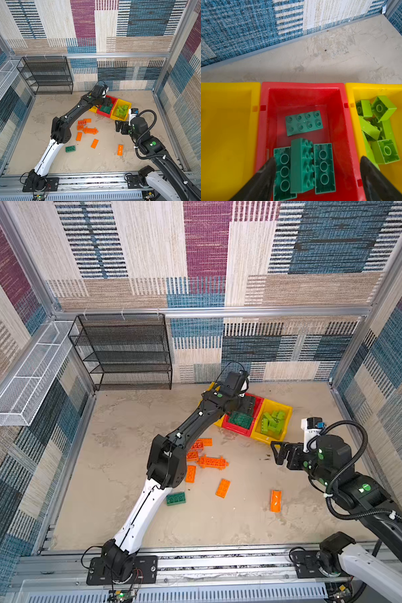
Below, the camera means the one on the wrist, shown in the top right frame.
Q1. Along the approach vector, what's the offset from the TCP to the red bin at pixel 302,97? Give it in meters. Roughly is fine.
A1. 0.10

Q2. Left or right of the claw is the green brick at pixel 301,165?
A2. left

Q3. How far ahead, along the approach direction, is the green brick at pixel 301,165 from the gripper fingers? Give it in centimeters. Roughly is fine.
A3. 4

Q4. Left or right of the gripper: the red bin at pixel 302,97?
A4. left

